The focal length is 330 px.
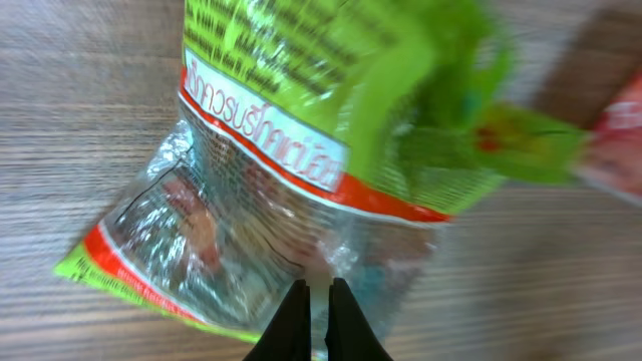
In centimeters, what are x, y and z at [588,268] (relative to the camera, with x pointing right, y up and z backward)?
(17.1, -5.6, -20.6)

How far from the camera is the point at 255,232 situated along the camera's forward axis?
4.74 inches

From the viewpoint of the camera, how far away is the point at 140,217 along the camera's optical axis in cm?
11.7

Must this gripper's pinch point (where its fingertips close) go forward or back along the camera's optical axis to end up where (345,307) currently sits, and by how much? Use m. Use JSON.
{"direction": "back", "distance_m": 0.021}

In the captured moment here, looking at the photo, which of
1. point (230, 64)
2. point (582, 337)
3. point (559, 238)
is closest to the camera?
point (230, 64)

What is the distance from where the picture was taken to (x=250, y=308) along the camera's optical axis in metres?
0.129

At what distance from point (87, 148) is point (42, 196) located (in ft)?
0.079

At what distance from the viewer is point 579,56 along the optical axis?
13.6 centimetres

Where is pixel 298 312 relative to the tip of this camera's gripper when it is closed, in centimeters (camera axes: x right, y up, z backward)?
(-0.4, 0.5, 2.3)

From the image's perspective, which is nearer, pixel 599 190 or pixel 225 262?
pixel 225 262

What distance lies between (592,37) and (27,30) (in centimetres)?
20.0

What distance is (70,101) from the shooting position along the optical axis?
0.101 metres

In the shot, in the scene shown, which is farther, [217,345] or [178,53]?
[217,345]

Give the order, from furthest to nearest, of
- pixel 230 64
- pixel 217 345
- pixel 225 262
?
pixel 217 345 → pixel 225 262 → pixel 230 64

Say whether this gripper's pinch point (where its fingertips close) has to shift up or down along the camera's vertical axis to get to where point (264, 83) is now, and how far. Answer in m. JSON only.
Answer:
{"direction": "up", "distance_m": 0.064}

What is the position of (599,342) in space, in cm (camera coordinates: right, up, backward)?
(22.1, -12.8, -25.6)

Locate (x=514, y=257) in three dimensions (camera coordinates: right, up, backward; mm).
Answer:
(109, -43, -183)

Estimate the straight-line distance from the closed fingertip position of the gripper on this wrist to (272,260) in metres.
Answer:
0.033

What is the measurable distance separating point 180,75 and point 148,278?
7.6 cm

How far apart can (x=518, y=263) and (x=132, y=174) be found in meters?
0.200

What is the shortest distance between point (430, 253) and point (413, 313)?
0.043 meters

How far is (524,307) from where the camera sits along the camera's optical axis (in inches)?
8.19

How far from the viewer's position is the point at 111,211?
118 millimetres

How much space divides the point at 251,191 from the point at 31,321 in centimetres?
10.8

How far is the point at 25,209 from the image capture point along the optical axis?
11.1cm

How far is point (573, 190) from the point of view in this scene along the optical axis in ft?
0.560

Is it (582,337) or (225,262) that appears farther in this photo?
(582,337)
